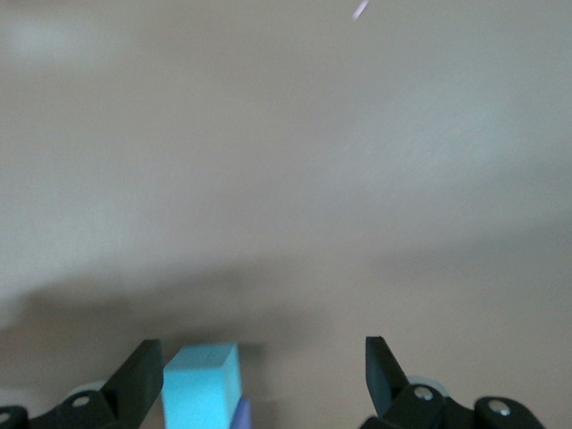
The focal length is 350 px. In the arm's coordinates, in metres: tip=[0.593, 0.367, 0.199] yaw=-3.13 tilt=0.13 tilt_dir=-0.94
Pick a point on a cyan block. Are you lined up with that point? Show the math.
Cyan block: pixel (203, 383)
Spot straight below the gripper: (291, 269)
Gap right in the image ~ -0.076 m
Gap up in the image ~ -0.091 m
Image right, in the arm's axes = (cos(yaw), sin(yaw)) = (cos(-3.13), sin(-3.13)) = (-1.000, -0.012)
Image up, in the arm's axes = (-sin(yaw), cos(yaw)) = (0.012, -1.000)
Move = gap right * image right + gap up * image up = -0.076 * (-1.000, -0.012) + (-0.091) * (0.012, -1.000) = (0.075, 0.092) m
Target = tip + move = (0.593, 0.367) + (0.075, 0.092) = (0.668, 0.459) m
Length of the move = sqrt(0.075**2 + 0.092**2) = 0.119 m
Lined up (within 0.02 m)? 0.119 >= 0.02, so no
